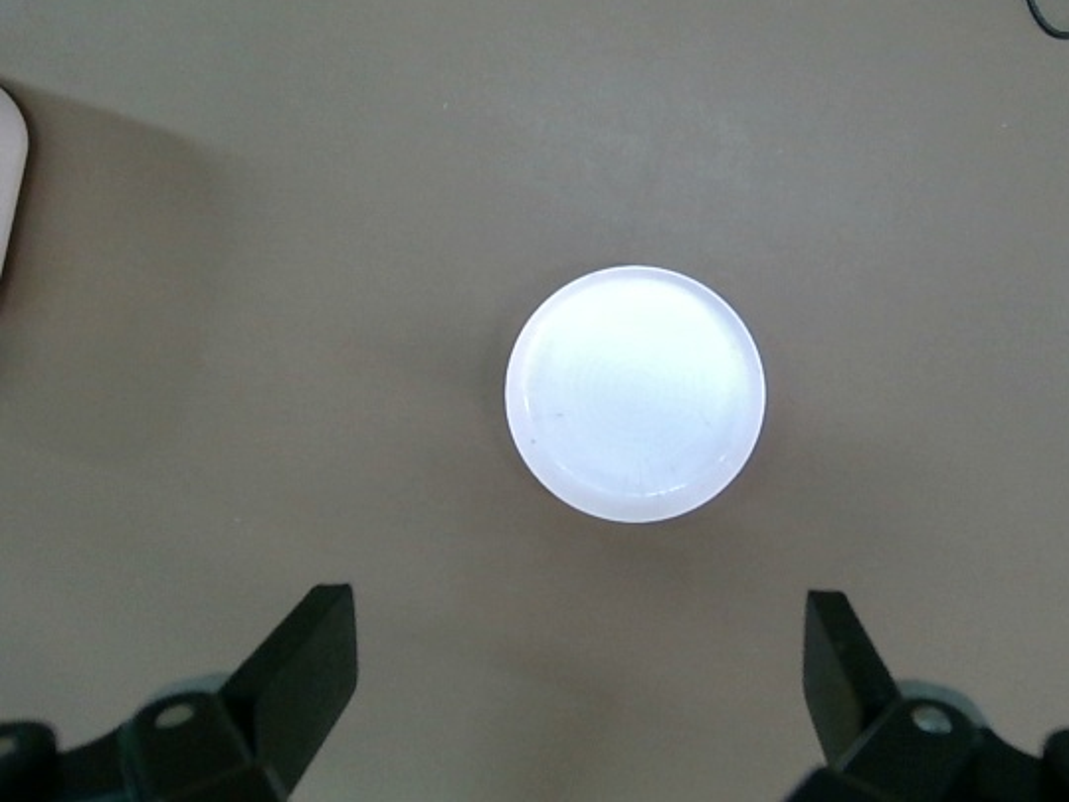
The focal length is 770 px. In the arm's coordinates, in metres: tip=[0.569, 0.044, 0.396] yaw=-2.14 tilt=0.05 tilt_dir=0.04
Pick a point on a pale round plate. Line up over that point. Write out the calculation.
Pale round plate: pixel (636, 381)
Where the gripper would land: (635, 372)
Gap right in the image: about 0.000 m
Gap up in the image: about -0.006 m
Image right, in the arm's axes = (cos(yaw), sin(yaw)) = (cos(-2.14), sin(-2.14)) = (-0.539, -0.842)
Image up, in the arm's axes = (-sin(yaw), cos(yaw)) = (0.842, -0.539)
Move = gap right * image right + gap up * image up = 0.000 * (-0.539, -0.842) + (-0.006) * (0.842, -0.539) = (-0.005, 0.003) m
Target = tip + move = (0.569, 0.044) + (-0.005, 0.003) = (0.564, 0.047) m
Distance to move = sqrt((-0.005)^2 + 0.003^2) = 0.006 m
Lined up before moving (within 0.02 m)? 0.006 < 0.02, so yes
